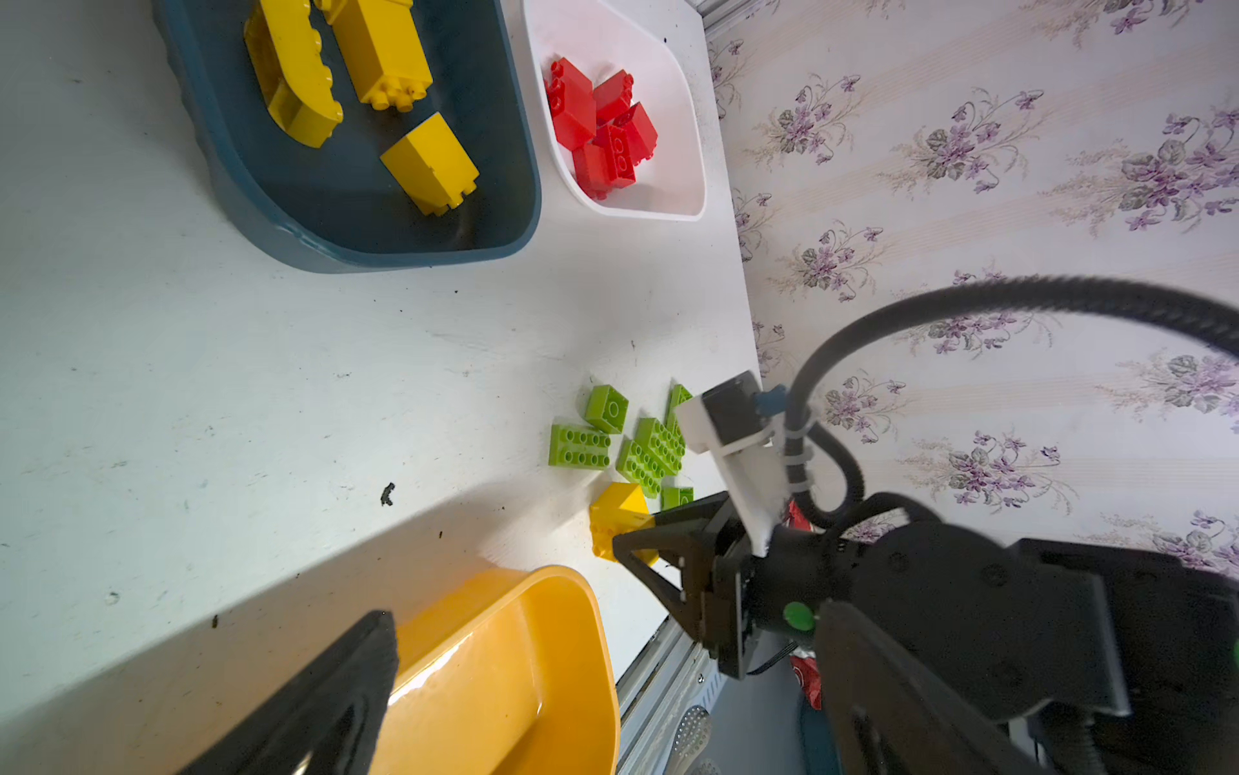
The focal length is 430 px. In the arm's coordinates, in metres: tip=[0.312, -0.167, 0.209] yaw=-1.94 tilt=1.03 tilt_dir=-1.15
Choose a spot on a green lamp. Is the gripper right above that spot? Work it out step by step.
Green lamp: at (798, 615)
Spot straight below the gripper: (317, 539)
Gap right in the image ≈ 0.182 m
Gap up in the image ≈ -0.042 m
Image right, in the arm's axes = (cos(yaw), sin(yaw)) = (cos(-1.94), sin(-1.94)) = (-0.361, -0.933)
Image up, in the arm's axes = (-sin(yaw), cos(yaw)) = (0.933, -0.361)
Move = gap right × image right + gap up × image up = 0.182 × (-0.361, -0.933) + (-0.042) × (0.933, -0.361) = (-0.105, -0.155) m
New position = tip + move = (0.312, -0.167) + (-0.105, -0.155) = (0.207, -0.322) m
Length of the move = √((-0.105)² + (-0.155)²) = 0.187 m
Lined up (within 0.02 m)? 0.187 ≥ 0.02, so no
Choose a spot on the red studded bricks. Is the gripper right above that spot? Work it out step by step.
Red studded bricks: at (570, 108)
Spot straight below the gripper: (317, 539)
Gap right in the image ≈ 0.138 m
Gap up in the image ≈ 0.310 m
Image right, in the arm's axes = (cos(yaw), sin(yaw)) = (cos(-1.94), sin(-1.94)) = (-0.361, -0.933)
Image up, in the arm's axes = (-sin(yaw), cos(yaw)) = (0.933, -0.361)
Move = gap right × image right + gap up × image up = 0.138 × (-0.361, -0.933) + 0.310 × (0.933, -0.361) = (0.239, -0.241) m
New position = tip + move = (0.312, -0.167) + (0.239, -0.241) = (0.551, -0.408) m
Length of the move = √(0.239² + (-0.241)²) = 0.339 m
Lined up (within 0.02 m)? 0.339 ≥ 0.02, so no
